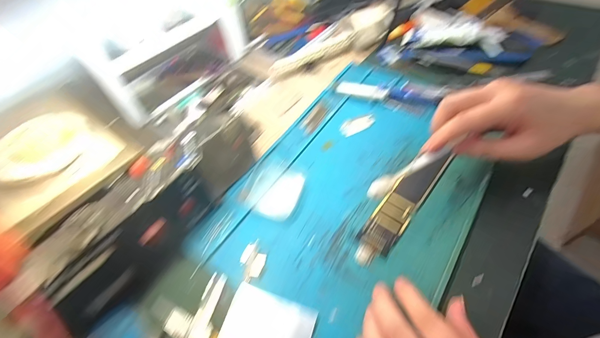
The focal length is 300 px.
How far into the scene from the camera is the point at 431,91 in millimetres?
425

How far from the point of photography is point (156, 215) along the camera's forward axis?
12.46 inches

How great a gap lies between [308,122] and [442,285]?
0.26m

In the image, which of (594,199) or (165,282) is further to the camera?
(594,199)

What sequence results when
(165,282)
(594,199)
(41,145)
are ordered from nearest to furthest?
1. (41,145)
2. (165,282)
3. (594,199)

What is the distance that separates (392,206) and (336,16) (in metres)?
0.64

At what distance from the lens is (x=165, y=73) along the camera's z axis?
1.682 feet

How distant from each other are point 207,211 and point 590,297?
1.913 feet

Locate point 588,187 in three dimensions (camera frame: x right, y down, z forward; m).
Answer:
(0.885, 0.056, 0.908)

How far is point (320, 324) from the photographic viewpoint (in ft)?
0.86

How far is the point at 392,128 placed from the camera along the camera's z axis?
1.322 ft

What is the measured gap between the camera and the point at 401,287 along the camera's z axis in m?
0.26

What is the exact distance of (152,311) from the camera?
0.911ft

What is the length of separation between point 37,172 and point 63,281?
3.58 inches

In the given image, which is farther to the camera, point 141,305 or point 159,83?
point 159,83

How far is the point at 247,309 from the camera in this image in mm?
277

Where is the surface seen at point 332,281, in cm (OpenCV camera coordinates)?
(3.1, 10.7, 28.3)

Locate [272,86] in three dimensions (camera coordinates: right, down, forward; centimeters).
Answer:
(-4.5, -13.2, 47.5)

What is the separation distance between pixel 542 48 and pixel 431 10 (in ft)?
0.61

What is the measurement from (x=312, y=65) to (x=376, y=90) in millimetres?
130

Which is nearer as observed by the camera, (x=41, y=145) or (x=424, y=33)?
(x=41, y=145)

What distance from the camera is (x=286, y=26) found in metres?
0.57

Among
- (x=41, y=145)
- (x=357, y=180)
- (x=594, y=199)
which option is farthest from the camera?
(x=594, y=199)
